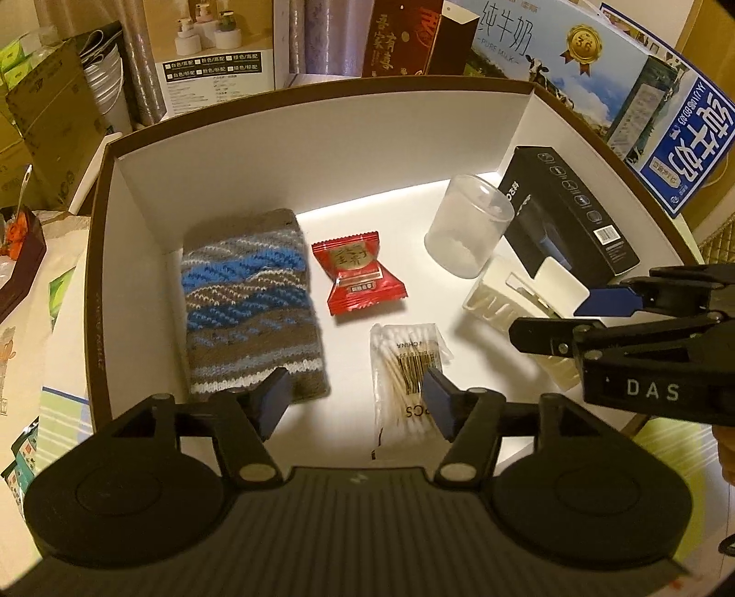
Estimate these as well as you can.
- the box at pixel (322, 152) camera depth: 230 mm.
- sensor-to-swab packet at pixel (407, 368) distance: 199 mm.
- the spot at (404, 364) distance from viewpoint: 200 mm.
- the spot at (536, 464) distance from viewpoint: 57 mm.
